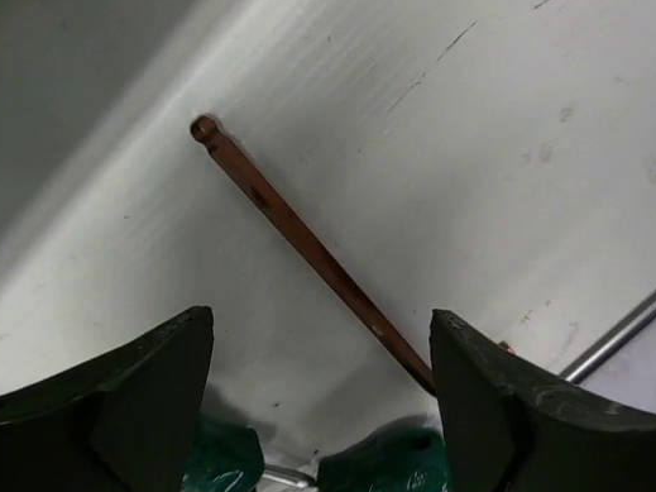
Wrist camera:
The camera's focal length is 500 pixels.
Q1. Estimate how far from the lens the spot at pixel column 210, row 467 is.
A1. Estimated at 17.8cm.

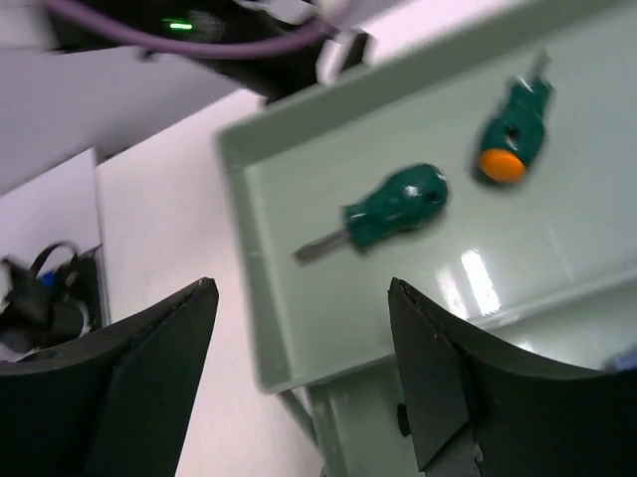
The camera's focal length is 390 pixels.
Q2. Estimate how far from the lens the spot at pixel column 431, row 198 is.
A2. Estimated at 21.6cm.

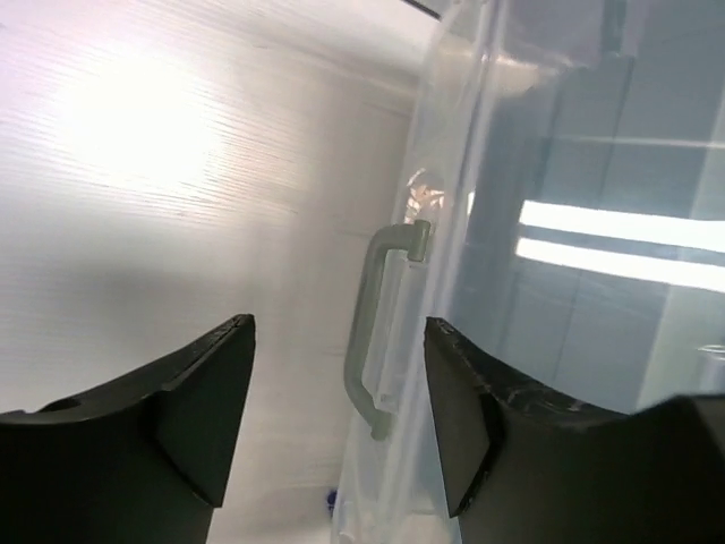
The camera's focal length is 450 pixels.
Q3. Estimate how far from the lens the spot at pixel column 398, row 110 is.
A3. Estimated at 41.5cm.

